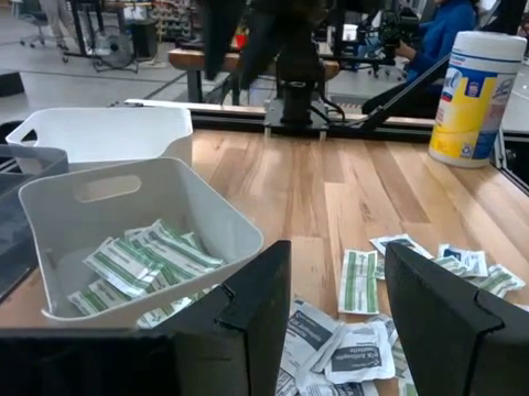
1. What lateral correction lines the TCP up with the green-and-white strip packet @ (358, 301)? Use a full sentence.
For the fingers to line up with the green-and-white strip packet @ (358, 301), the hand should shift 1.2 inches right.
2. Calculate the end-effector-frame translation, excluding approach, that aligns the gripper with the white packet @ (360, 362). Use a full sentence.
To line the gripper up with the white packet @ (360, 362), it should move 1.0 inches right and 5.8 inches down.
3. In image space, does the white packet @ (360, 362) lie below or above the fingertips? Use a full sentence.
The white packet @ (360, 362) appears below the fingertips in the frame.
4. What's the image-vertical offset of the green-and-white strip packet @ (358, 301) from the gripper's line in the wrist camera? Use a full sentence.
In the wrist view, the vertical jog that puts the tool tip in line with the green-and-white strip packet @ (358, 301) is 5.5 inches down.
